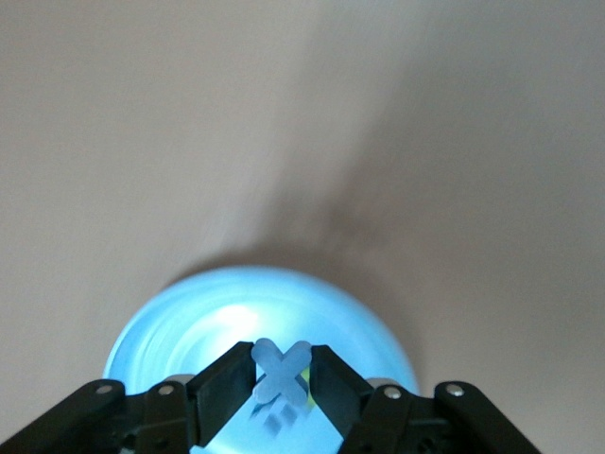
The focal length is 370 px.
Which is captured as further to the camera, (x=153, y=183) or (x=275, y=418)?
(x=275, y=418)

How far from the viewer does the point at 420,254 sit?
227 mm

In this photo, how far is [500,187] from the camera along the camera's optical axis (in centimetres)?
21.6

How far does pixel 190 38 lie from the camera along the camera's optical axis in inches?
8.32

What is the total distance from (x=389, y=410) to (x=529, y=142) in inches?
7.10

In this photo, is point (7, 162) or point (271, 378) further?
point (7, 162)

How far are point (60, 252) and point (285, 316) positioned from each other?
0.16 meters

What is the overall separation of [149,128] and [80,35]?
6.5cm

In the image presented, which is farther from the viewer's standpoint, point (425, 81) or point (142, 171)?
point (142, 171)

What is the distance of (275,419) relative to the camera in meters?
0.25

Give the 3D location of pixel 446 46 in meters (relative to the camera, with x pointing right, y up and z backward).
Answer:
(0.079, 0.103, -0.203)

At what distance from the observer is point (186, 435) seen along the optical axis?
0.286ft

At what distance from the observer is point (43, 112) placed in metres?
0.23

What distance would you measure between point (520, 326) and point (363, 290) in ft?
0.34

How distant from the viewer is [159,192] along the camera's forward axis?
0.23 meters

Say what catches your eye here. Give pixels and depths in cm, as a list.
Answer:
- sky blue plate (170, 317): 23.4 cm
- small pale blue x-shaped letter (281, 371): 14.0 cm

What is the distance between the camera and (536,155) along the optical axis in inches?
8.29

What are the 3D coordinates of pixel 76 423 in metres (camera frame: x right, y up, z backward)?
(-0.058, -0.048, -0.091)
